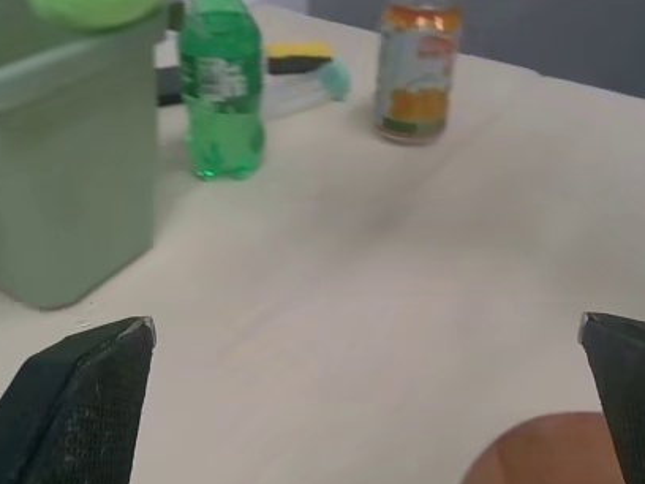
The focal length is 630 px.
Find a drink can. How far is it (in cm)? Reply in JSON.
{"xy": [421, 22], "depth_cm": 47.0}
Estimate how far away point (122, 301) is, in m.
0.375
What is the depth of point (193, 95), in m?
0.441
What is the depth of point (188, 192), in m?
0.470
